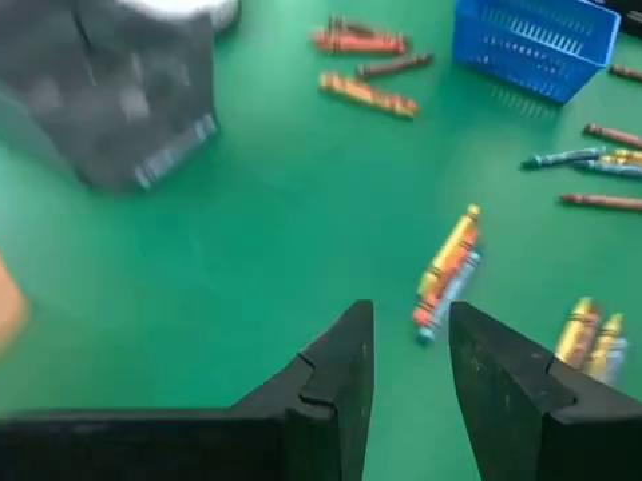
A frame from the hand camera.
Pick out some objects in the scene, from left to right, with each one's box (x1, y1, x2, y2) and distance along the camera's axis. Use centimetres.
1. orange object: [312, 31, 407, 55]; 43.3 cm
2. orange object: [318, 72, 417, 118]; 39.6 cm
3. brown crayon: [329, 13, 377, 37]; 45.5 cm
4. brown crayon: [357, 53, 433, 79]; 42.8 cm
5. orange object: [413, 228, 477, 326]; 28.2 cm
6. yellow crayon: [417, 204, 480, 297]; 29.7 cm
7. blue crayon: [419, 250, 480, 343]; 29.7 cm
8. blue plastic basket: [453, 0, 619, 103]; 39.3 cm
9. blue crayon: [520, 147, 606, 170]; 39.3 cm
10. yellow crayon: [555, 298, 599, 369]; 28.7 cm
11. yellow crayon: [584, 314, 623, 382]; 28.1 cm
12. blue crayon: [603, 338, 629, 386]; 28.6 cm

